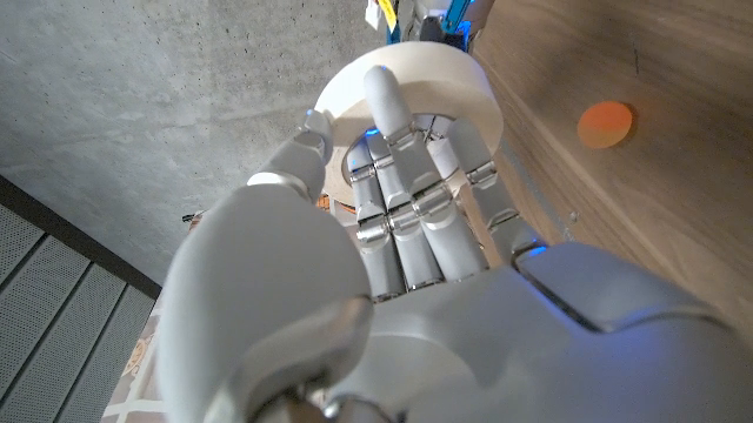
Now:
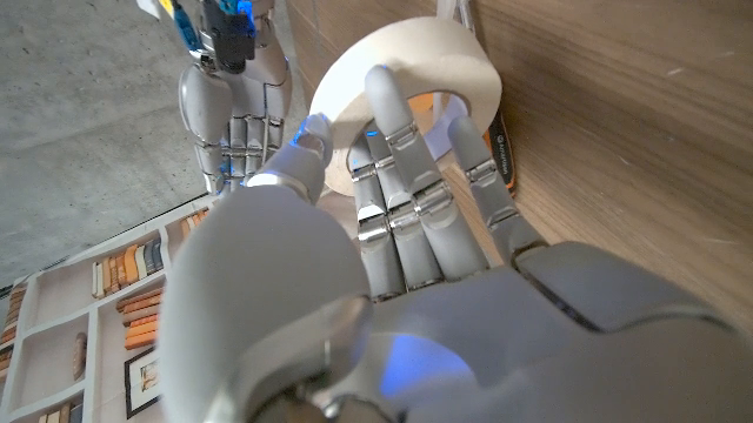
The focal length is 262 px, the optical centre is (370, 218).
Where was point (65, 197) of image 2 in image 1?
[237, 160]
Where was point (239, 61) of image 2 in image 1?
hidden
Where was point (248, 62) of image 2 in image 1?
hidden
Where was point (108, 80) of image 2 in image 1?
[287, 77]
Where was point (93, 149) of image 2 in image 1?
[263, 128]
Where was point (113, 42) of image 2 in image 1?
[299, 48]
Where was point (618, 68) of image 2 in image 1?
out of view
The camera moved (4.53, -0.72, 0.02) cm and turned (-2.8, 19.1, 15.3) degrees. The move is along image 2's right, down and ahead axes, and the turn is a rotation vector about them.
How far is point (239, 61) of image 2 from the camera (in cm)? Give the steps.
Match in image 1: hidden, so can't triangulate
Depth by eye ≈ 18.1 cm
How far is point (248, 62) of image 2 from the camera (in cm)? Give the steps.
Match in image 1: hidden, so can't triangulate
Depth by eye ≈ 24.3 cm
